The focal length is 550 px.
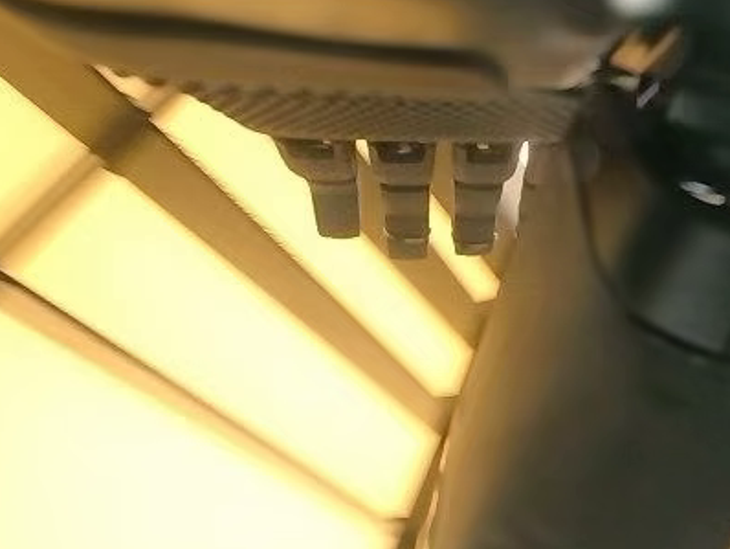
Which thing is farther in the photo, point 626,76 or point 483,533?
point 483,533

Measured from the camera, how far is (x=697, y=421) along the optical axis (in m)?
0.06

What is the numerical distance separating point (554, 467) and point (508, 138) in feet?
0.14

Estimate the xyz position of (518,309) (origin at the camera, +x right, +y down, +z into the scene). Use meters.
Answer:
(0.020, 0.005, 0.071)

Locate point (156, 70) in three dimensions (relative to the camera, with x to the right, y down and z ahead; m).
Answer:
(-0.020, -0.020, 0.061)

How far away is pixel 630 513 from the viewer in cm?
6.9

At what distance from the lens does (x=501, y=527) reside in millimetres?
80

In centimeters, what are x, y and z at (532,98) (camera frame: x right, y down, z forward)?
(1.8, -1.9, 5.8)

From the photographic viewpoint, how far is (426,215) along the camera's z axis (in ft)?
0.44

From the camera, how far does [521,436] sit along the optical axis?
0.07 m

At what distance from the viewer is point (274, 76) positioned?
60 millimetres

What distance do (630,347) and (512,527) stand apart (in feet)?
0.12

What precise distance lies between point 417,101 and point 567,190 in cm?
1.9

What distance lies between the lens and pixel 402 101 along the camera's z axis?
0.06 m

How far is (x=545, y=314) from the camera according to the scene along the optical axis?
0.07 metres

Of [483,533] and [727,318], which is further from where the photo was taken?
[483,533]

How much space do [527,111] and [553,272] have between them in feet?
0.06

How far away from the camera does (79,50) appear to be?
0.06 m

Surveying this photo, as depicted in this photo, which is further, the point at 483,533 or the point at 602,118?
the point at 483,533

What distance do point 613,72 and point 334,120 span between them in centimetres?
3.3
